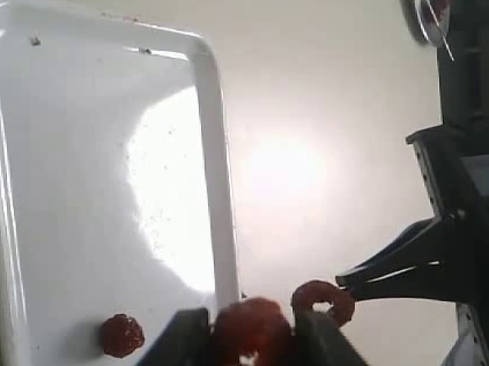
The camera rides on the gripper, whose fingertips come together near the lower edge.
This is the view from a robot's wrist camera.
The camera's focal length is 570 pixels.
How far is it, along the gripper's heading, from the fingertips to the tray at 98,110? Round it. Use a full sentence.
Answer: The remaining forward travel before the fingers are even with the tray at 98,110 is 23 centimeters.
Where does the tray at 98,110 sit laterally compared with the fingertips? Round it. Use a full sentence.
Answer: In the left-right direction, the tray at 98,110 is displaced from the claw by 9 centimeters left.
